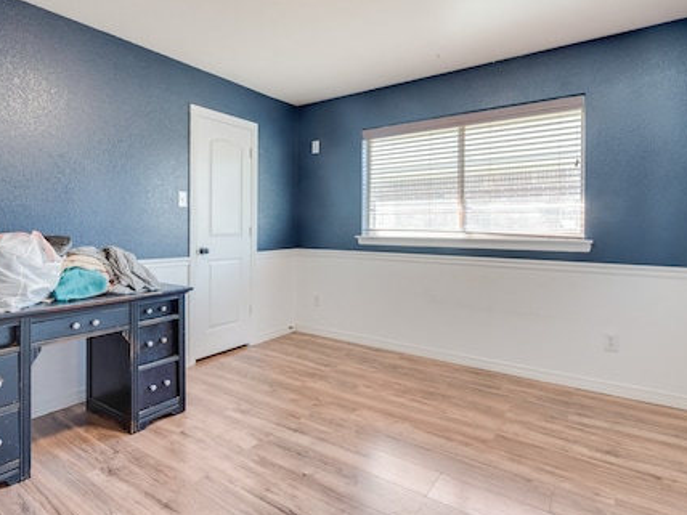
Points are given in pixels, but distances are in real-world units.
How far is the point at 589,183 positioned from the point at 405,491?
2.37 metres

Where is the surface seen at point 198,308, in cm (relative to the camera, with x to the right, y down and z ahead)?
(-123, 42, 348)

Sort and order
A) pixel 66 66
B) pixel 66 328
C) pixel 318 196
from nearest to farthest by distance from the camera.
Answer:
pixel 66 328
pixel 66 66
pixel 318 196

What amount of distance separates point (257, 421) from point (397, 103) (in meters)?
2.87

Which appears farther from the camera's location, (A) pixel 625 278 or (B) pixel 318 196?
(B) pixel 318 196

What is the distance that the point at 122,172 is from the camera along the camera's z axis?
2.83 metres

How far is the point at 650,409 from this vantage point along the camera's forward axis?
9.12 feet

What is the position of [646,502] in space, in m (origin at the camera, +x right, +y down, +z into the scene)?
(1.25, 1.01, 1.89)

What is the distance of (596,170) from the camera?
116 inches

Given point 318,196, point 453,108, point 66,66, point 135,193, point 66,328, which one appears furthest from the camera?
point 318,196

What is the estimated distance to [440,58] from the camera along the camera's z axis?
3.16 metres

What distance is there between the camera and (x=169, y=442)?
2258 millimetres

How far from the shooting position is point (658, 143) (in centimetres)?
274

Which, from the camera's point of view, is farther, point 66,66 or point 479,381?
point 479,381

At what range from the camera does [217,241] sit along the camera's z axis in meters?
3.60

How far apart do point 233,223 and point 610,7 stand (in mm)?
3117

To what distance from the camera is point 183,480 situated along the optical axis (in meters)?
1.94

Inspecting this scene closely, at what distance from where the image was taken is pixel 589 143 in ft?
9.71

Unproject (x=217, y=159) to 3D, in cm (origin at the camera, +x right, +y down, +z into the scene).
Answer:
(-111, -86, 353)

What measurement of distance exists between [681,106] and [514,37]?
43.7 inches

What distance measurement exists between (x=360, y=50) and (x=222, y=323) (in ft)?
8.33

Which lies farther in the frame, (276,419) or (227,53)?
(227,53)

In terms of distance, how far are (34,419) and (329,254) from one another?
2.66 m
